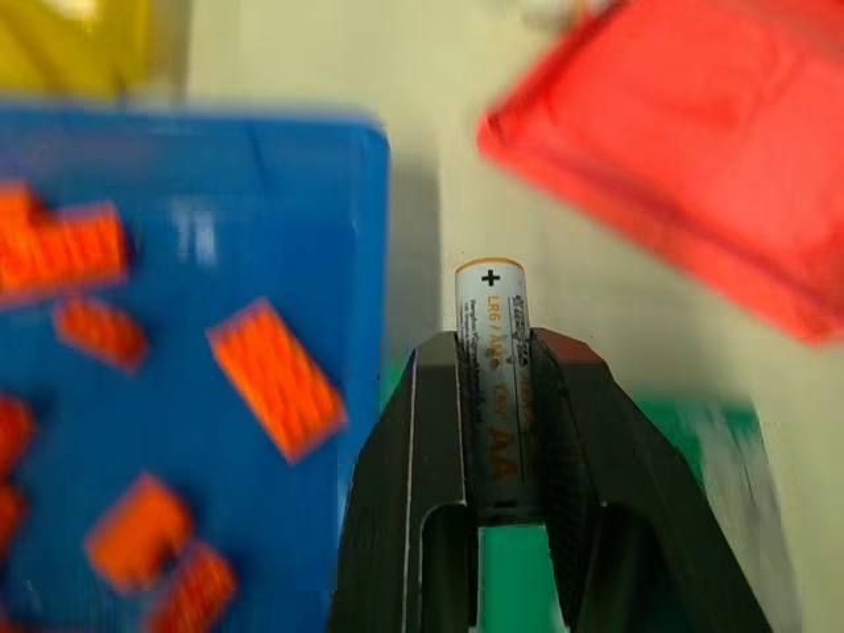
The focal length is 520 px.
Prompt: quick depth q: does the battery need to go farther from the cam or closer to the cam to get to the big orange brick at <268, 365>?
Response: Farther

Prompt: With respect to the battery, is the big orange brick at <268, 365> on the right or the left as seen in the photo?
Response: Left

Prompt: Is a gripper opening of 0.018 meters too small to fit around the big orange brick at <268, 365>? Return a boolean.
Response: True

